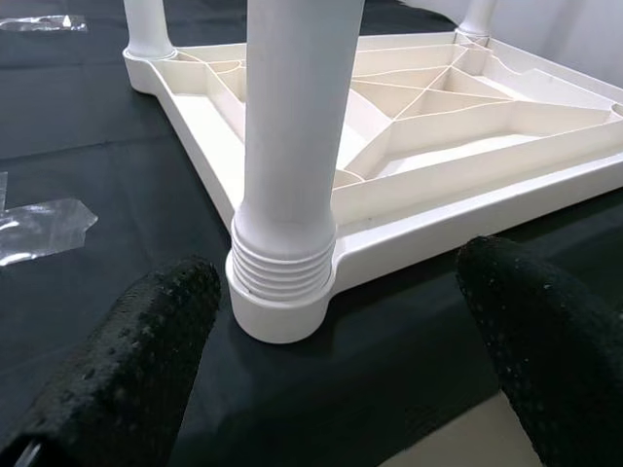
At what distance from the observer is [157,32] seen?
1.255 feet

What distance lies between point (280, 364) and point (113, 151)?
21.9cm

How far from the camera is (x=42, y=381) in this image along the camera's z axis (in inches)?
6.30

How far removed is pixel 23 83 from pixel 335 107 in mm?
383

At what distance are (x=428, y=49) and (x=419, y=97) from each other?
0.616 feet

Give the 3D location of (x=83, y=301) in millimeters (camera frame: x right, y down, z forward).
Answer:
(-114, 33, 192)

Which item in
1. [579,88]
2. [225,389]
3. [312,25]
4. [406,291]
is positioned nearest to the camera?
[312,25]

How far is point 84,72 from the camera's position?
0.40 meters

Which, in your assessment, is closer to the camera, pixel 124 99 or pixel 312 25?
pixel 312 25

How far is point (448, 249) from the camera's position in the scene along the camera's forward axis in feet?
0.74

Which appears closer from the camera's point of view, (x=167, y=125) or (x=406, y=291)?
(x=406, y=291)

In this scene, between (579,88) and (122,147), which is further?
(579,88)

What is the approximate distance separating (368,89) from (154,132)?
200 millimetres

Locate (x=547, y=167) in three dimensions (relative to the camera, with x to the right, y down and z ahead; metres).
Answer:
(0.181, -0.051, 0.304)

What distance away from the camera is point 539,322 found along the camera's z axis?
71mm

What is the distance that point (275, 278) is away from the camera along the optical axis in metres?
0.16

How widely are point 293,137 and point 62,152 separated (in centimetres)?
24.1

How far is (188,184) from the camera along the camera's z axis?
277 mm

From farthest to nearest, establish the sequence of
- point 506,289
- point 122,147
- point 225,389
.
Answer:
point 122,147 → point 225,389 → point 506,289

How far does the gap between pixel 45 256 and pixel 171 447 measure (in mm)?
184

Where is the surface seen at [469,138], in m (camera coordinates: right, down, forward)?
(0.145, -0.088, 0.367)

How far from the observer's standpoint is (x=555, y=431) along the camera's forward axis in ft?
0.21

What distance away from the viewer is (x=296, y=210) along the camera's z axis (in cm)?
14.8
